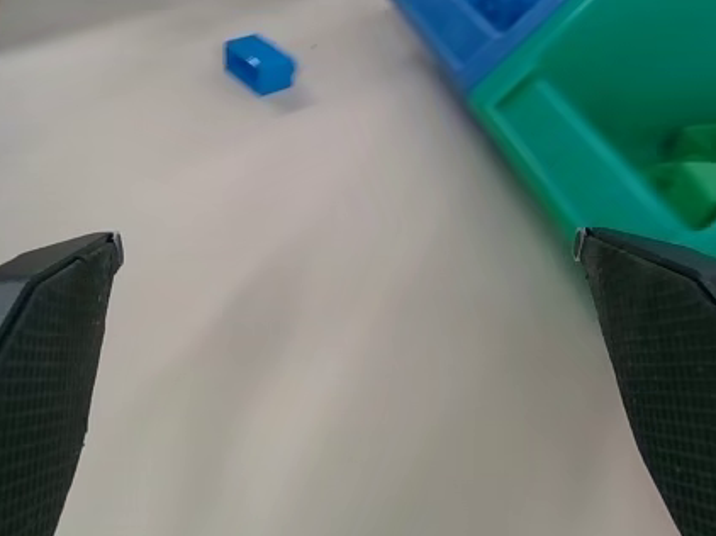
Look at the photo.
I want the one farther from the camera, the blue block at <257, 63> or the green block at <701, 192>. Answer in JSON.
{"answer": "blue block"}
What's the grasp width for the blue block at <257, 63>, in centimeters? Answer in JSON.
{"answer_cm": 2.2}
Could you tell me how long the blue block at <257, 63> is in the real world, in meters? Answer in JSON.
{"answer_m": 0.036}
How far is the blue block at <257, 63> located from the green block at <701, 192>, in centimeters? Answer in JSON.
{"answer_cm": 18.7}
